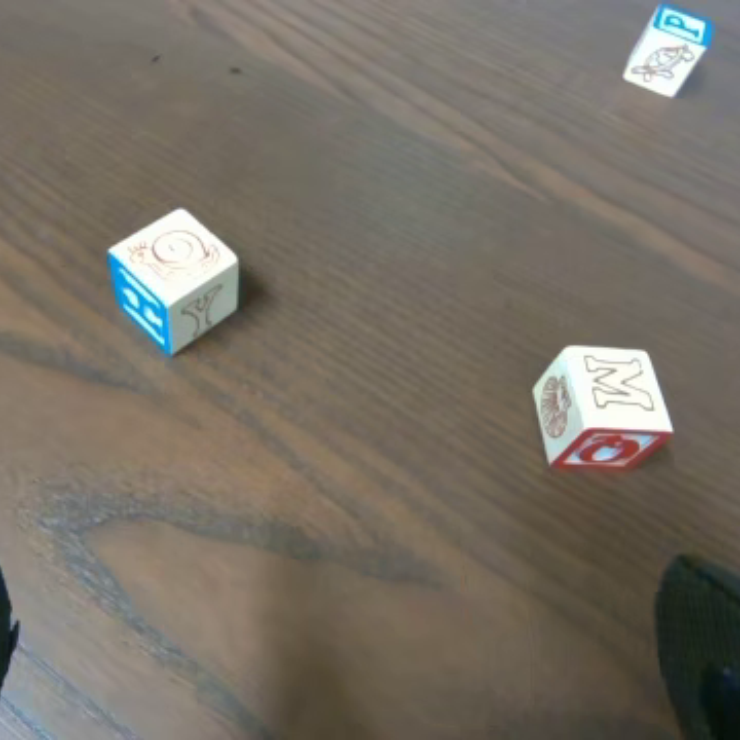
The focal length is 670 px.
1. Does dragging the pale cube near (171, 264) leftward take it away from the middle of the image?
Yes
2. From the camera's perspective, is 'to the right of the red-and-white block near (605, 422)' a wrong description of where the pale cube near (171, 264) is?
Yes
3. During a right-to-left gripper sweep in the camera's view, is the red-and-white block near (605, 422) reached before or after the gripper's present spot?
Before
